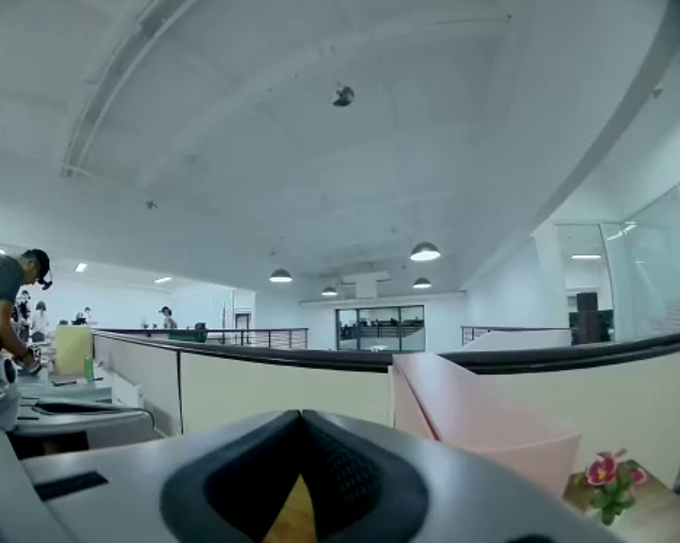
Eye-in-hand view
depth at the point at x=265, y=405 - 21 inches.
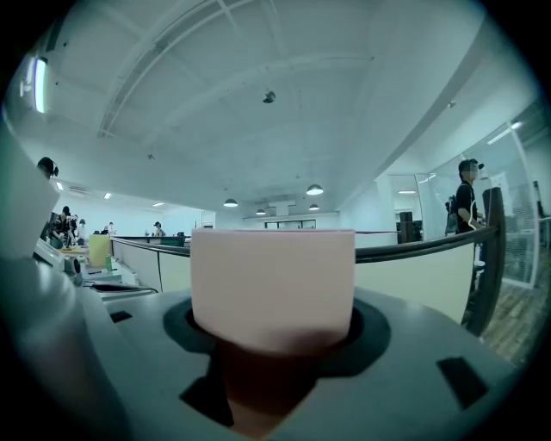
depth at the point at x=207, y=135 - 108 inches.
